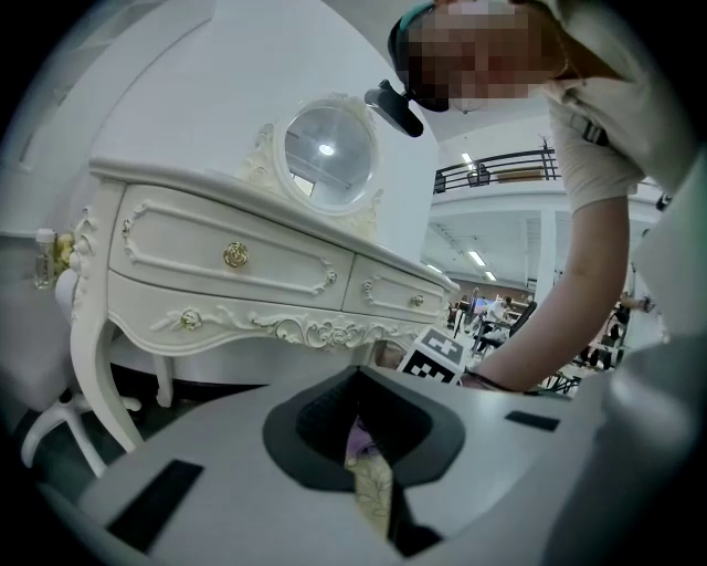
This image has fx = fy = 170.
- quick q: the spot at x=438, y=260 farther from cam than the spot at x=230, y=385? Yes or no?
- yes
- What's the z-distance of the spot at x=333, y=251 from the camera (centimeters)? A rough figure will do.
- Somewhere near 29 cm.
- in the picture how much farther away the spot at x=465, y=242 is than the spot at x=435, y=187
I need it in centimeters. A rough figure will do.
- 66 cm, approximately.
